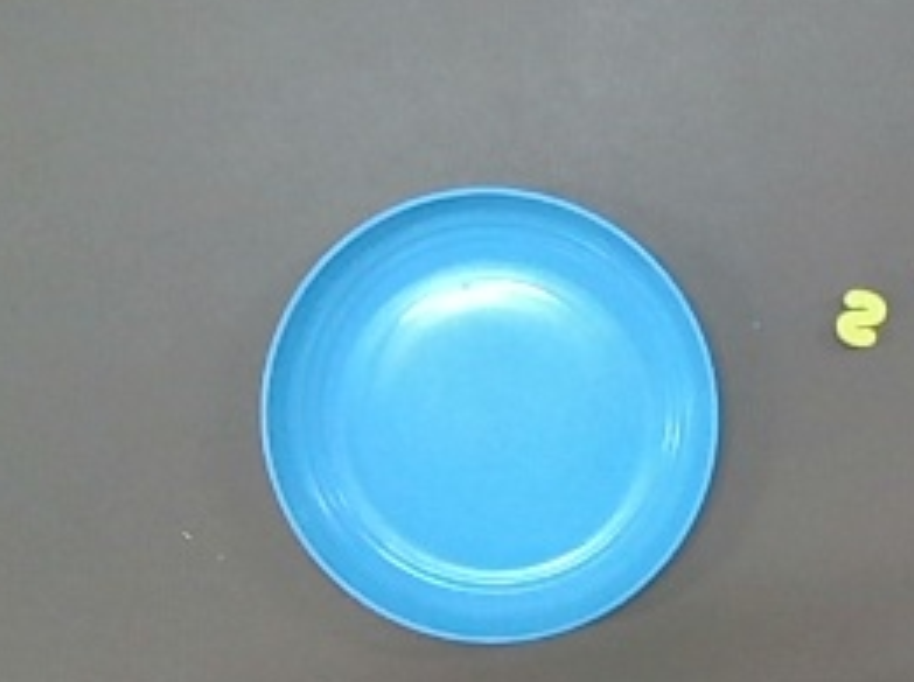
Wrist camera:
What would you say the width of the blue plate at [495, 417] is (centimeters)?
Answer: Best guess: 19.7 centimeters.
